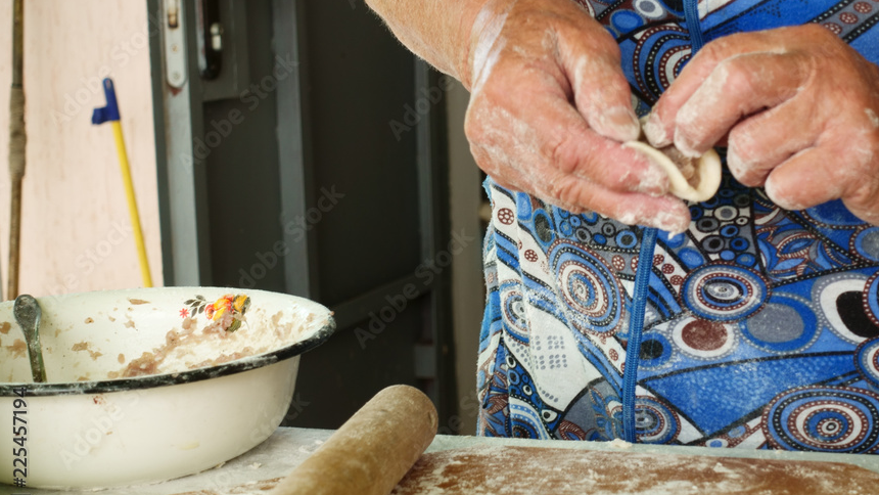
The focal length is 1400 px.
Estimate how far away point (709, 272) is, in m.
0.886
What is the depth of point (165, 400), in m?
0.808
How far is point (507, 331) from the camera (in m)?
0.998
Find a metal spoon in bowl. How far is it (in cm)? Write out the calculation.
Position in the image: (31, 333)
Edges: (24, 295), (41, 381)
Size in the image = sqrt((41 - 24)**2 + (381 - 295)**2) = 88 px
Real size ~ 5.7 cm
Depth = focal length * real size / size in the image = 1400 * 5.7 / 88 = 90.7 cm
